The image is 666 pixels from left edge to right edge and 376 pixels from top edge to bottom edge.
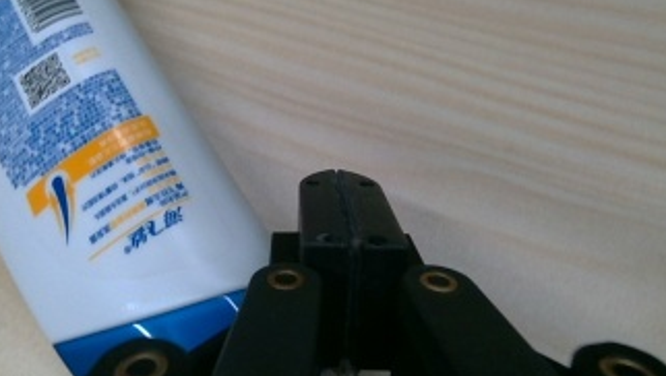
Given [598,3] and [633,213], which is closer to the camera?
[633,213]

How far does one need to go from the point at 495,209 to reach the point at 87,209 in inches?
4.33

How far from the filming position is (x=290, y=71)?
0.509 ft

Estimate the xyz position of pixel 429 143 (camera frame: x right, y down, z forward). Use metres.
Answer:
(0.030, -0.014, 0.144)

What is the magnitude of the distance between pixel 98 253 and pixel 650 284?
14.1 cm

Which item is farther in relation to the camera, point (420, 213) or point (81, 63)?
point (420, 213)

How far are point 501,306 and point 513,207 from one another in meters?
0.03

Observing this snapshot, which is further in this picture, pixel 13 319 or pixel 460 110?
pixel 460 110

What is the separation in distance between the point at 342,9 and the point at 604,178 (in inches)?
4.09

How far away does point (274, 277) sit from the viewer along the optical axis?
7.3 cm

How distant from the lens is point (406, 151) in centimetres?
14.3

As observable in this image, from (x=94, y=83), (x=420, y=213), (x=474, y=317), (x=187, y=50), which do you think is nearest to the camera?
(x=474, y=317)

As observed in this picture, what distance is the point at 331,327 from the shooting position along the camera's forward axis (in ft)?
0.26

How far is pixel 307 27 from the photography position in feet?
0.54

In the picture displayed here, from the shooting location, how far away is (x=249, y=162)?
0.14 meters

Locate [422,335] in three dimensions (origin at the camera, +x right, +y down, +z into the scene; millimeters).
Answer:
(12, 21, 64)

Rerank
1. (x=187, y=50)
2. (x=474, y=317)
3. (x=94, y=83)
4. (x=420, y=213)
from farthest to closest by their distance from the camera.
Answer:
1. (x=187, y=50)
2. (x=420, y=213)
3. (x=94, y=83)
4. (x=474, y=317)

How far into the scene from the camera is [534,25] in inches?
6.52

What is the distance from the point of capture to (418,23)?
0.17 metres

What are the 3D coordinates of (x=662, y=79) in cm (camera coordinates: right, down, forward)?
(10.8, -3.6, 15.7)

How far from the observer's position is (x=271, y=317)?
2.49 inches
